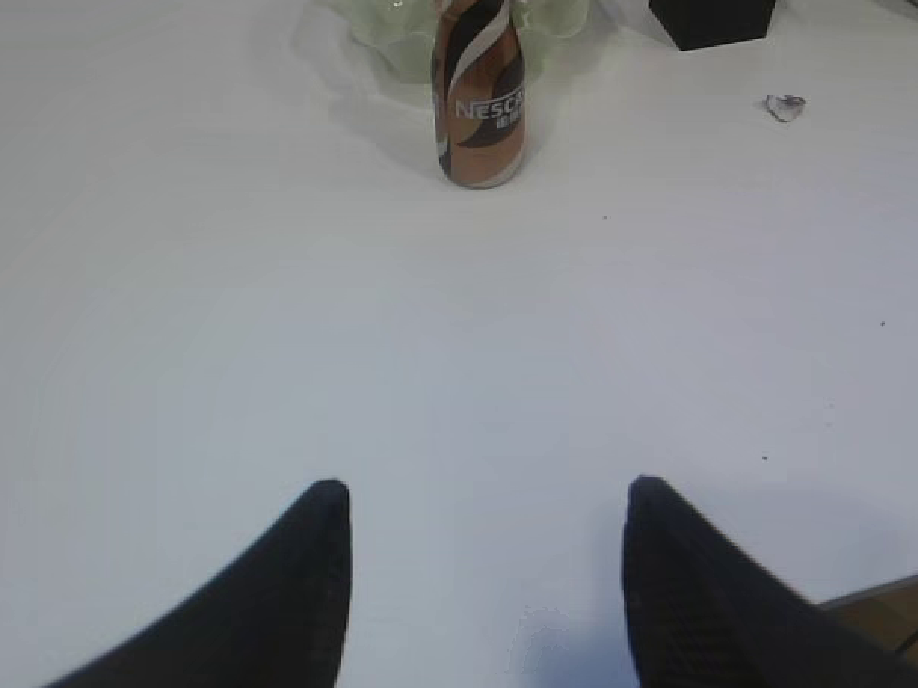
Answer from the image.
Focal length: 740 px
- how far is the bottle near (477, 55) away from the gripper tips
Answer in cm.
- 35.4 cm
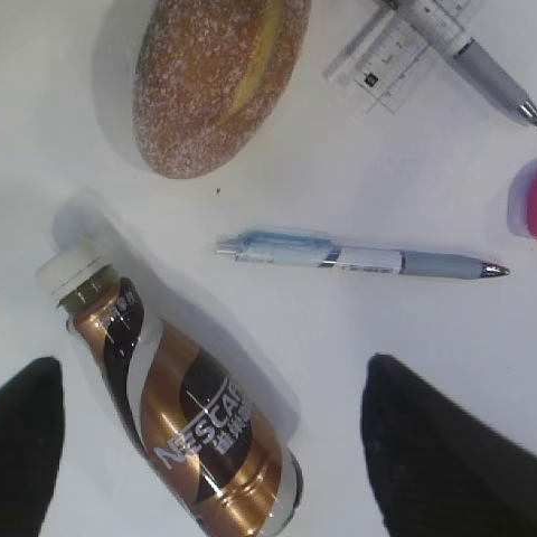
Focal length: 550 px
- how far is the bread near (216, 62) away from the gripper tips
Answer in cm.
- 14.0 cm
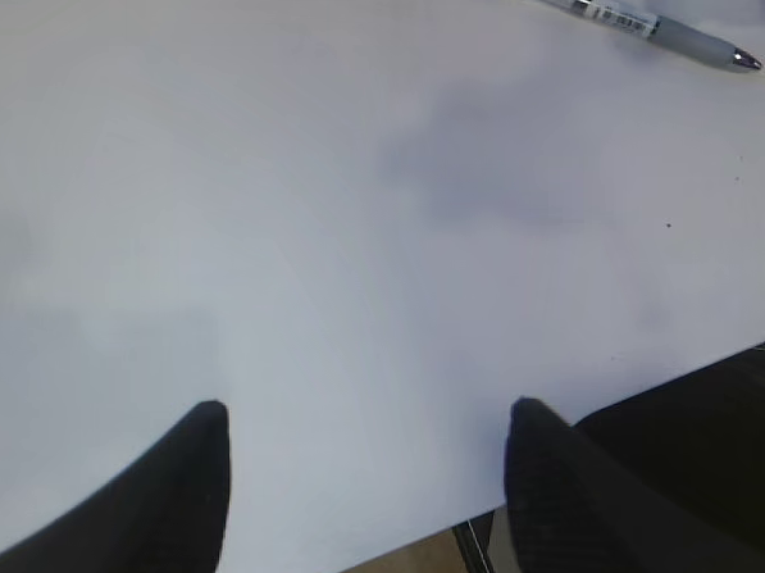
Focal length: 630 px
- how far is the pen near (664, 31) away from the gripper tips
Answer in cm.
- 28.6 cm
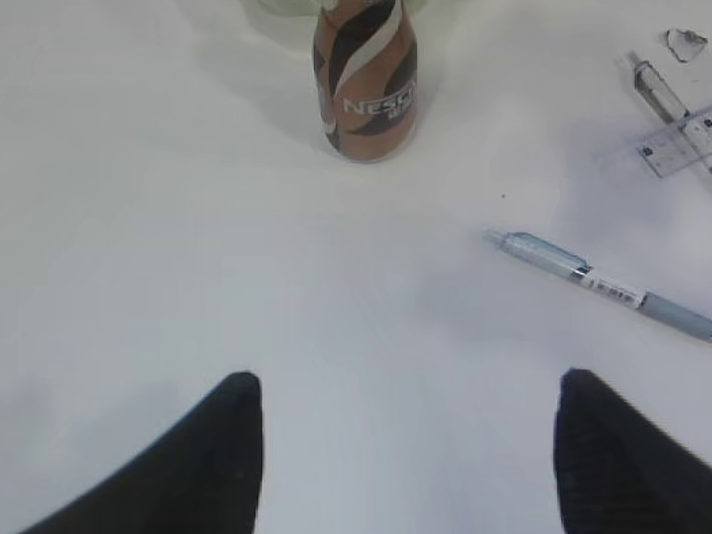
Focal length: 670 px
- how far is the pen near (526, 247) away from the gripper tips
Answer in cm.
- 27.5 cm
